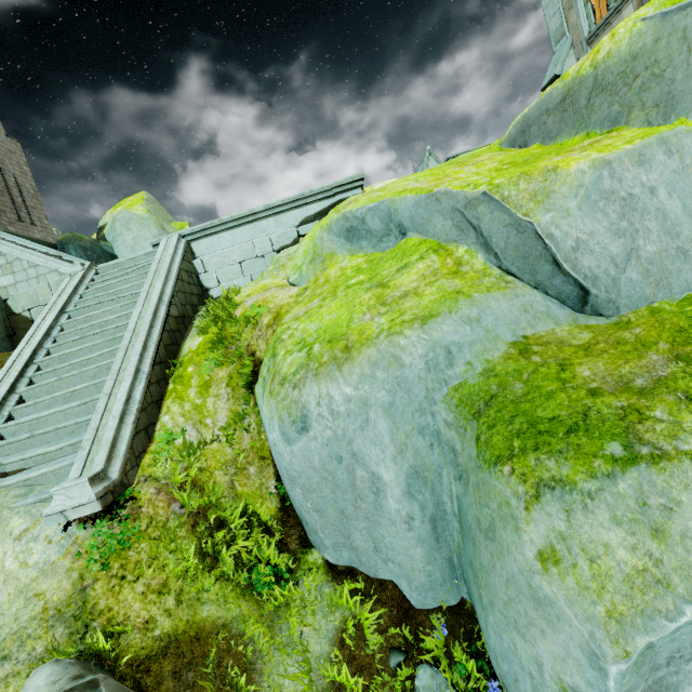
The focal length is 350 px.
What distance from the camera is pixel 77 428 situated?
5.48m

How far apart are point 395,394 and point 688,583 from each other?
244cm

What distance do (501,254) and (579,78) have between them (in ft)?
12.0

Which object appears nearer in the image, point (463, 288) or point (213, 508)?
point (463, 288)

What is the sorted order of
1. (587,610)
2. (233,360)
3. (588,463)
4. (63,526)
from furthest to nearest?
(233,360)
(63,526)
(588,463)
(587,610)

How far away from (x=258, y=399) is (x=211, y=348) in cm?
199

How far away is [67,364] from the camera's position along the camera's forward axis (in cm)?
661

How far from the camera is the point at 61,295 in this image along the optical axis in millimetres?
8500

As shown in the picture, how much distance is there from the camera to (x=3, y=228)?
2130 cm

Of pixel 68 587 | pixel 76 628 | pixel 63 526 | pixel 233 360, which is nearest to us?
pixel 76 628

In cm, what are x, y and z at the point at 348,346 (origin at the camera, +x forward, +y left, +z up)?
(412, -3, -1)

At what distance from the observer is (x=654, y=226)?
3584 mm

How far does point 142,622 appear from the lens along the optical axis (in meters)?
3.62

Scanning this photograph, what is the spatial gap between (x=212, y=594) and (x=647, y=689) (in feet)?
12.9

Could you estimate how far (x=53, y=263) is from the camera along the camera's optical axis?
9266 millimetres

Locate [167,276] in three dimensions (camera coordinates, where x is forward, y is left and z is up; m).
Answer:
(8.01, 4.14, 1.61)

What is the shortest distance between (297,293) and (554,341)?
4404 mm

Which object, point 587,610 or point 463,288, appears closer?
point 587,610

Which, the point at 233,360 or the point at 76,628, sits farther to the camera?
the point at 233,360

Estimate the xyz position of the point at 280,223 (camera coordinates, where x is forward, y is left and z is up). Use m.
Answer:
(9.71, 1.84, 3.44)

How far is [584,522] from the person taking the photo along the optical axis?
7.81 feet

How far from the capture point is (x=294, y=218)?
9.70m

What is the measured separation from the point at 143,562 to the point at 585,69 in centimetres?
894
